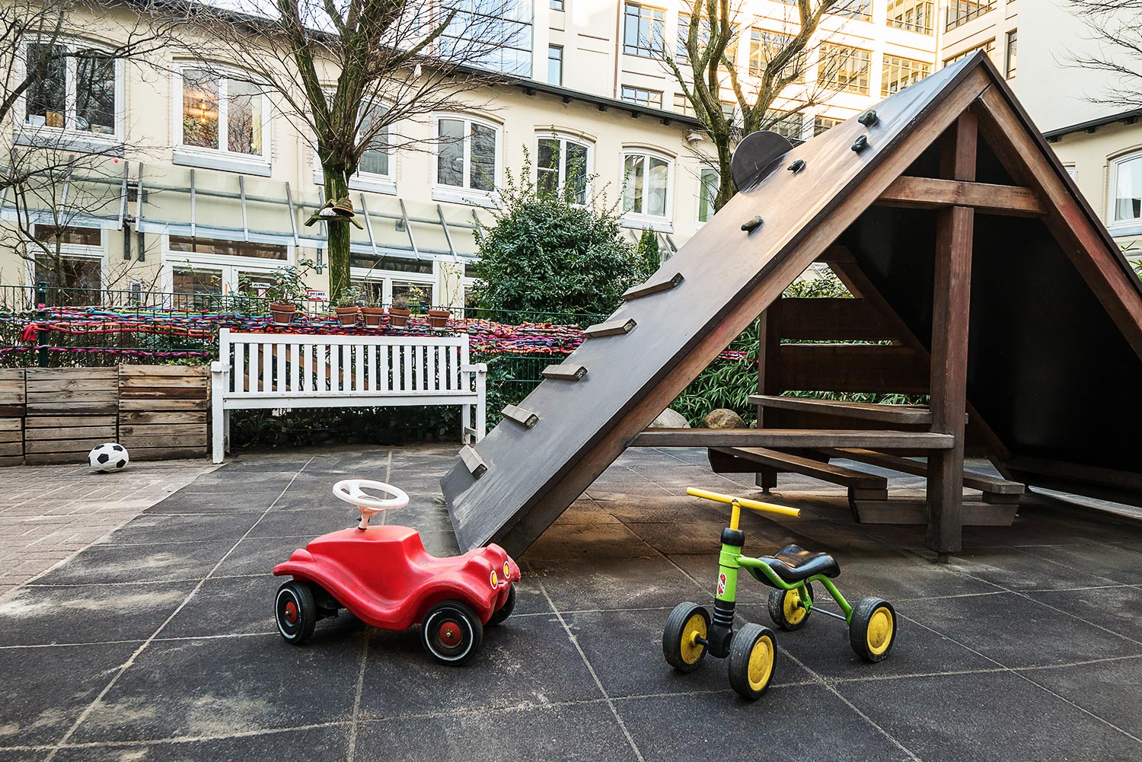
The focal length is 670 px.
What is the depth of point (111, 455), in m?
5.621
